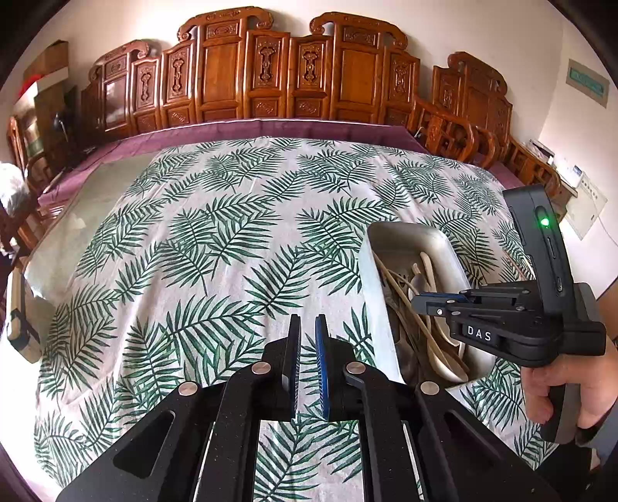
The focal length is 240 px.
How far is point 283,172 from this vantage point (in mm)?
449

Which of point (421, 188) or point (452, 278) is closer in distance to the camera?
point (452, 278)

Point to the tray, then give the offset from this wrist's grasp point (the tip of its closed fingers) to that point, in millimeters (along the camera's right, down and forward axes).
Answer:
[406, 232], offset (132, -76, 171)

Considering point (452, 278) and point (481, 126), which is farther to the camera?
point (481, 126)

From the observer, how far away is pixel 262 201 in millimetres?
383

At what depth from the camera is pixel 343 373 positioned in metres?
0.08

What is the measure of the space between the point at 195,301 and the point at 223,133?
88.4cm

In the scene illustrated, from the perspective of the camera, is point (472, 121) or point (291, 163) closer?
point (291, 163)

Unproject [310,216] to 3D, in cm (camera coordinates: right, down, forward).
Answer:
(0.3, -7.2, 36.7)

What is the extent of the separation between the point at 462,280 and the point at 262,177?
1.250ft

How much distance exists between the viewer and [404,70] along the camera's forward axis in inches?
34.79

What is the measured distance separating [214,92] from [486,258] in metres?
1.32

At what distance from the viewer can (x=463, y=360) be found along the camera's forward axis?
0.692ft

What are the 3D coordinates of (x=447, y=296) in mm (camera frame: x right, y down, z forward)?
(126, 30, 189)

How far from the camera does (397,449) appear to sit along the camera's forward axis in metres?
0.04

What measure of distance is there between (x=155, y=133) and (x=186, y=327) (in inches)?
48.59

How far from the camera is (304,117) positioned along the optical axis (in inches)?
41.69

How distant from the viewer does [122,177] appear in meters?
0.44
